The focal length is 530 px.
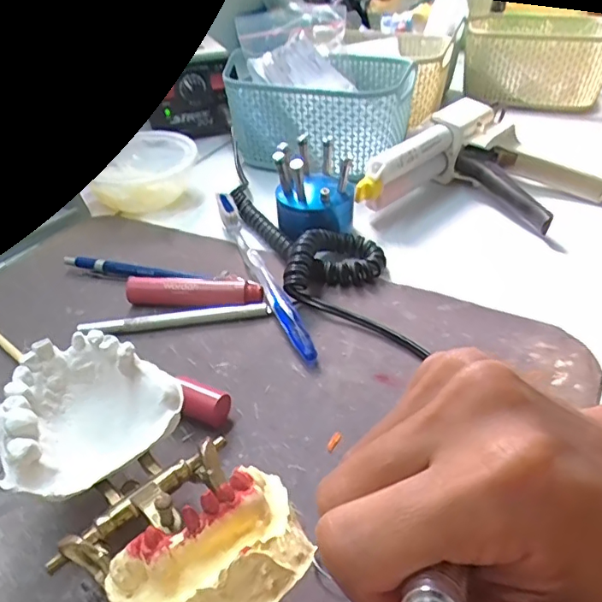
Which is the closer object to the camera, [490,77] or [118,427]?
[118,427]

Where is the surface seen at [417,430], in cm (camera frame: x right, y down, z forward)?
(3.1, 3.4, 14.0)

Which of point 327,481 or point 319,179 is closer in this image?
point 327,481

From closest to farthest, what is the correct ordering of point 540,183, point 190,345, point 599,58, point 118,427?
point 118,427
point 190,345
point 540,183
point 599,58

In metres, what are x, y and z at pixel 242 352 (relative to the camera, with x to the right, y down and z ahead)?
(-0.034, 0.030, 0.308)

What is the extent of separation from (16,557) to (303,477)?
4.84 inches

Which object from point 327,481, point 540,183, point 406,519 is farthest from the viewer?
point 540,183

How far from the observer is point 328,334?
0.318 m

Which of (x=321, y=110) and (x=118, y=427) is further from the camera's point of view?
(x=321, y=110)

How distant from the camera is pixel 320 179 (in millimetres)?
410

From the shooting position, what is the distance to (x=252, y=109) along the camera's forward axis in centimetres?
47.0

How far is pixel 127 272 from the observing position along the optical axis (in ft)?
1.204

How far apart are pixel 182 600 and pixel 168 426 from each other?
0.093 m

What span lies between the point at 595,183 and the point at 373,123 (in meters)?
0.186

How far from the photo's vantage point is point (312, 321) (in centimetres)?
32.8

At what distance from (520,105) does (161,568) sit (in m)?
0.639

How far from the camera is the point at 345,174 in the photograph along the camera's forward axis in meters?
0.379

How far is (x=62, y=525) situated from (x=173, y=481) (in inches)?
2.36

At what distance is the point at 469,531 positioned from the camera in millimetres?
116

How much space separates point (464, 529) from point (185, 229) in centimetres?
35.2

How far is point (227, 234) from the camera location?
16.11 inches

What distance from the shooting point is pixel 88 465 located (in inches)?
8.23

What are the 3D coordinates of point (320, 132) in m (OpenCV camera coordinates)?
(0.017, -0.145, 0.458)
